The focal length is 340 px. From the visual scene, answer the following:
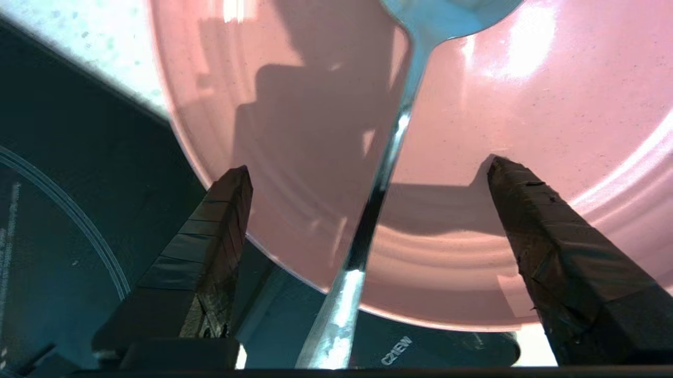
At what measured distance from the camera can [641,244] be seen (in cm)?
11.5

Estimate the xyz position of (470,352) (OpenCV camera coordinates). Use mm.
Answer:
(61, 73, 155)

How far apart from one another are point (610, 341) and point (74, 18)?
0.709ft

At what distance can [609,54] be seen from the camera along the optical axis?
4.19 inches

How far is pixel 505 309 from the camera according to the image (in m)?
0.131

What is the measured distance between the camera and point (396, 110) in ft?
0.419

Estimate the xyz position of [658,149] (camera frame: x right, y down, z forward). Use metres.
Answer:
(0.106, -0.015, 0.112)

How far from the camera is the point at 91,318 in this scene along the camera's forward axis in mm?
227

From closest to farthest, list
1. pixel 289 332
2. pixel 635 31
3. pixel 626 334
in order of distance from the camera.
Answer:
pixel 626 334 → pixel 635 31 → pixel 289 332

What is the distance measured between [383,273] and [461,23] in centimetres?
9.7

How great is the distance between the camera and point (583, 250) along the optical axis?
89mm

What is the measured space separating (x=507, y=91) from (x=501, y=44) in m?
0.016

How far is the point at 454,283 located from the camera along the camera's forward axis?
0.140 metres

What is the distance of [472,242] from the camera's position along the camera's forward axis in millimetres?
139

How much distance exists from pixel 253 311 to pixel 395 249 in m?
0.082

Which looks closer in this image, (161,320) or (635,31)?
(161,320)

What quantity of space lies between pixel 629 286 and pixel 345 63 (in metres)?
0.105

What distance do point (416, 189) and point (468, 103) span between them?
0.038 meters

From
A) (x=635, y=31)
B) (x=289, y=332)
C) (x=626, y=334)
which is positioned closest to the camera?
(x=626, y=334)

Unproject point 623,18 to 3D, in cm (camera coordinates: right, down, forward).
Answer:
(8.6, -5.3, 10.2)

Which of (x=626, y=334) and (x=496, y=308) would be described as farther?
(x=496, y=308)

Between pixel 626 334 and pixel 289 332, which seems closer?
pixel 626 334

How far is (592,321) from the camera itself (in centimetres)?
7.8
